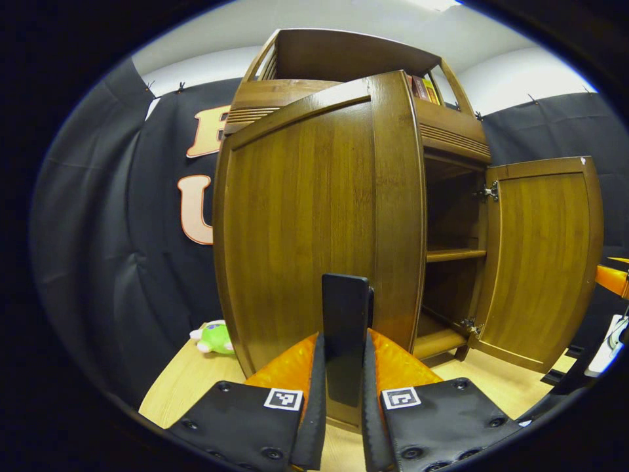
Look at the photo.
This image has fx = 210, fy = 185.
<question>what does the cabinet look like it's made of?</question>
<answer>It looks like brown wood with a visible grain.</answer>
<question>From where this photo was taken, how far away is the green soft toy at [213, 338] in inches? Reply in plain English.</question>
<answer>The green soft toy at [213, 338] sits 20.1 inches from the camera.</answer>
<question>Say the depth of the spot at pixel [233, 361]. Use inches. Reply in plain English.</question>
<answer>The estimated depth of the spot at pixel [233, 361] from the camera is 20.1 inches.</answer>
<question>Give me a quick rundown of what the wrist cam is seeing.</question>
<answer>A brown cabinet fills the middle of the view, with its right-hand door swung open to show mostly empty shelves. Black gripper parts with orange fingers and square printed markers are at the bottom, and a dark upright piece stands between them. Dark curtains hang behind, with pale letter shapes on the left and a small green and white toy below them.</answer>
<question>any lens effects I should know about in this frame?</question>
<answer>Yes, it's a strong fisheye view with dark corners and curved edges.</answer>
